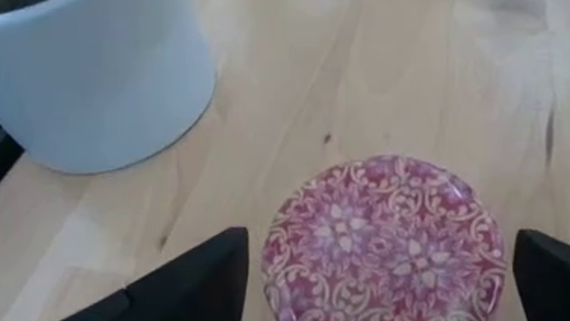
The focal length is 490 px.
Prompt: closer to the fingers: the red patterned tin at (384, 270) or the white plant pot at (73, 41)
Answer in JSON.
Response: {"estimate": "red patterned tin"}

